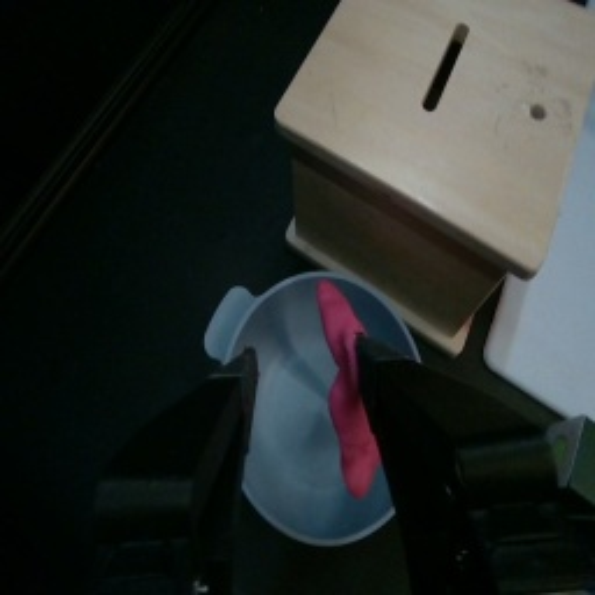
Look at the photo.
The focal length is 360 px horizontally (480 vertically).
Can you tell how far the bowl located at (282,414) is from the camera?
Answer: 25.4cm
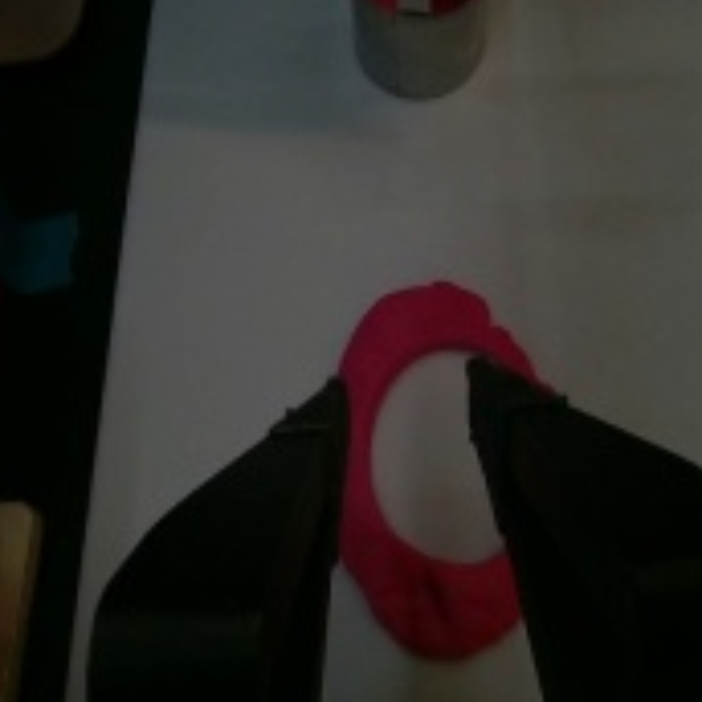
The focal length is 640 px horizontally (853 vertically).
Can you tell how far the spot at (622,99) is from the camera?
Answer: 25.4cm
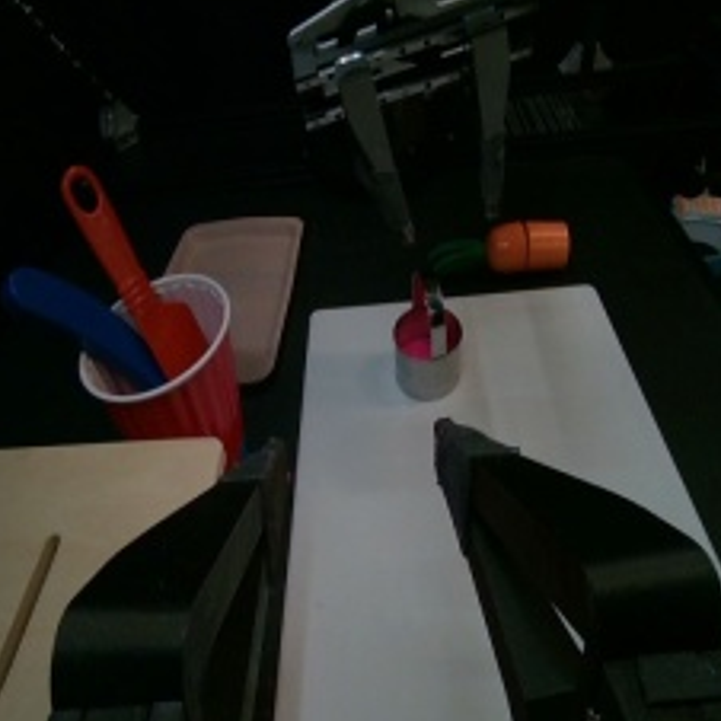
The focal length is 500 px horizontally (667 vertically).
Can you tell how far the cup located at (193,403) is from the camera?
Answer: 31.1cm
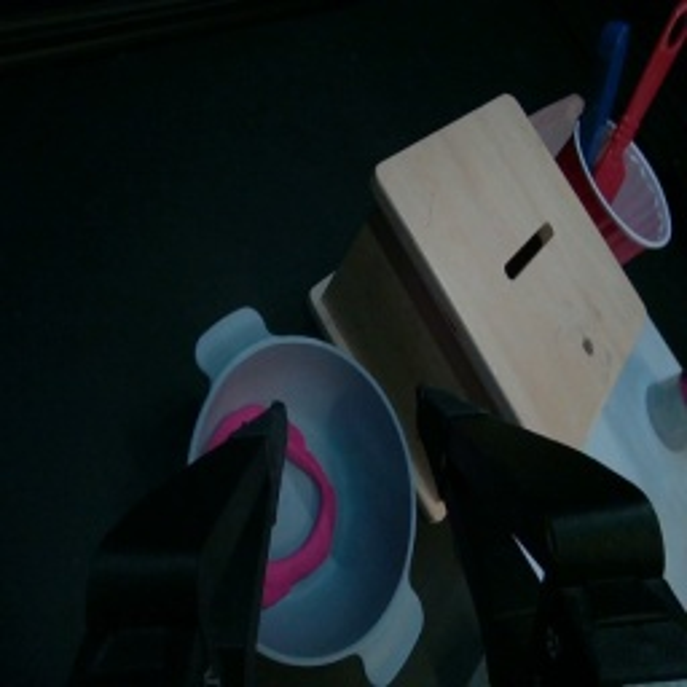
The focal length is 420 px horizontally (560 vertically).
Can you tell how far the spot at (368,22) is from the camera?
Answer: 41.5cm
